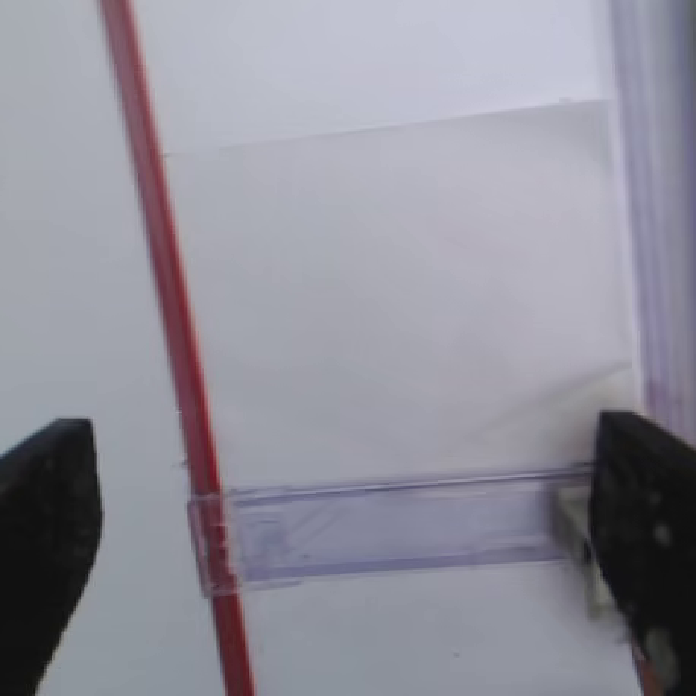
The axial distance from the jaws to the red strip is 0.15 m.
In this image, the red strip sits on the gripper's left.
